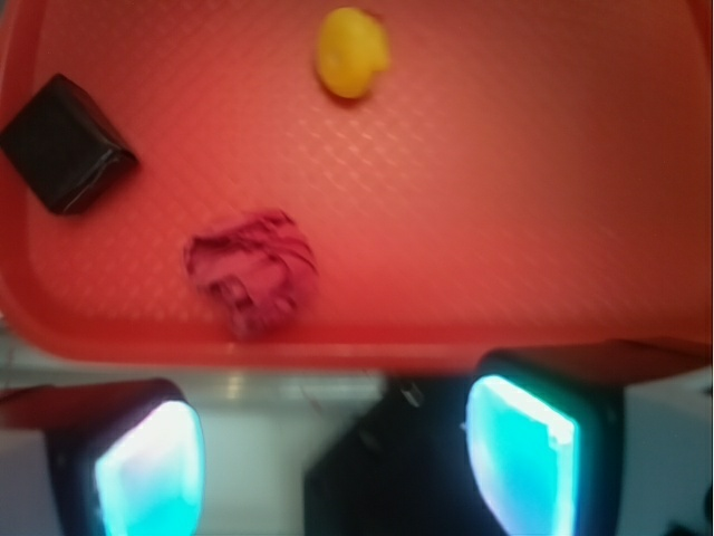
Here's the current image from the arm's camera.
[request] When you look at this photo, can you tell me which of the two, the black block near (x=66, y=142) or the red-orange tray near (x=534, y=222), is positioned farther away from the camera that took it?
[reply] red-orange tray
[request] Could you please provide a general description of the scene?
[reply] A red tray with a textured surface holds a small yellow object, a black block and a crumpled dark pink item. Two gripper fingers with glowing cyan surfaces appear at the bottom of the view.
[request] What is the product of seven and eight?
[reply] The product of seven and eight is fifty-six.
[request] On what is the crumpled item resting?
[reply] The crumpled item is resting on the red tray.
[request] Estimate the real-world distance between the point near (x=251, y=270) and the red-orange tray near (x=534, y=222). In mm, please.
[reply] 136
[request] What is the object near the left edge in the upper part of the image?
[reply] It is a black block-shaped object.
